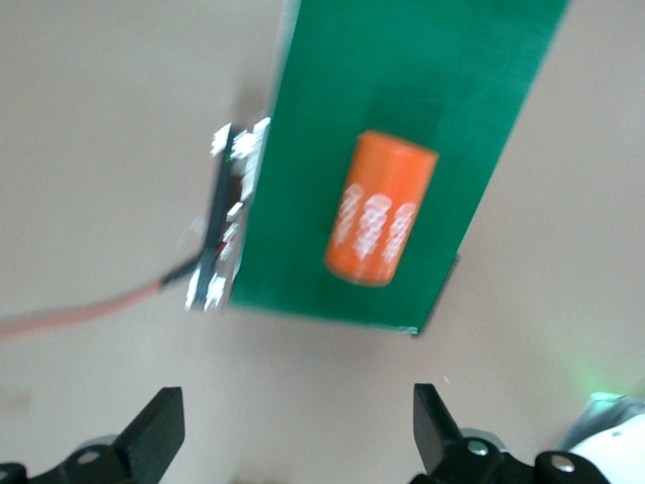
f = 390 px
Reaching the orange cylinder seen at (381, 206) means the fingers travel four centimetres to the right, eight centimetres up and six centimetres forward.
